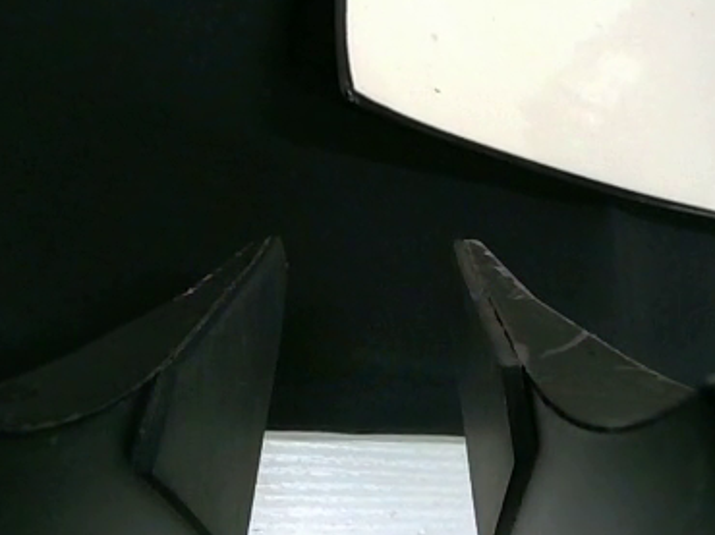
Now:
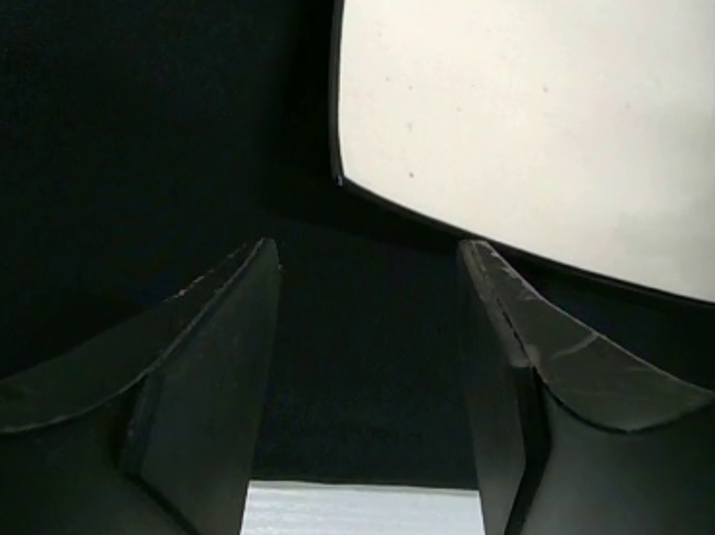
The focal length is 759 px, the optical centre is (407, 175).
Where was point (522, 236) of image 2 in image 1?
[572, 158]
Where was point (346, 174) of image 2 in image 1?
[358, 90]
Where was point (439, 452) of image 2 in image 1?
hidden
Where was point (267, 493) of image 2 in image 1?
[293, 445]
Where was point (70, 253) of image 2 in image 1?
[50, 188]
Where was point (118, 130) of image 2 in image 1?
[99, 52]
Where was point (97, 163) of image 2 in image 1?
[77, 88]
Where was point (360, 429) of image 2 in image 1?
[392, 375]
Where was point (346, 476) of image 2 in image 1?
[379, 426]
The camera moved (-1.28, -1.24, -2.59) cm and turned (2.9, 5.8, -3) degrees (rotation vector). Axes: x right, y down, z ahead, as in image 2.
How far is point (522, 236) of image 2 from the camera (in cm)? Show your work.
Match in image 1: (572, 158)
Lens distortion: small
Corrected for the turn = (572, 158) rotated by (-2.9, -5.8, 3) degrees = (493, 203)
Parallax in y = 203 − 236 = -33 px
Pixels from centre = 203 − 175 = 28 px
Depth = (focal length × move down − pixels from centre × move ahead) ÷ parallax = (759 × (-1.24) − 28 × (-2.59)) ÷ (-33) = (-941.16 − (-72.52)) ÷ (-33) = -868.64 ÷ (-33) = 26.3 cm
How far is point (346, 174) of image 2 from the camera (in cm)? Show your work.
Match in image 1: (358, 90)
Lens distortion: small
Corrected for the turn = (358, 90) rotated by (-2.9, -5.8, 3) degrees = (284, 123)
Parallax in x = 284 − 346 = -62 px
Pixels from centre = 284 − 407 = -123 px
Depth = (focal length × move right − pixels from centre × move ahead) ÷ parallax = (759 × (-1.28) − (-123) × (-2.59)) ÷ (-62) = (-971.52 − 318.57) ÷ (-62) = -1290.09 ÷ (-62) = 20.8 cm
